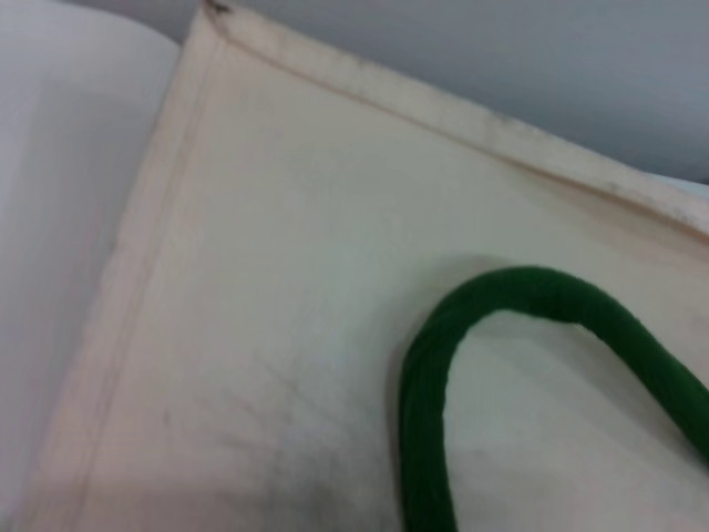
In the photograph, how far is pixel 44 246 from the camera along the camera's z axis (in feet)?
0.71

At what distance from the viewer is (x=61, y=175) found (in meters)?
0.23

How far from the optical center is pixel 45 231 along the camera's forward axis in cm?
21.8

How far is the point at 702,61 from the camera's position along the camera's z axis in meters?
0.34

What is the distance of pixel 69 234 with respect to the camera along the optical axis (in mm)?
220

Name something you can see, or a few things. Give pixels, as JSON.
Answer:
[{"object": "bag cloth", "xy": [277, 277]}]
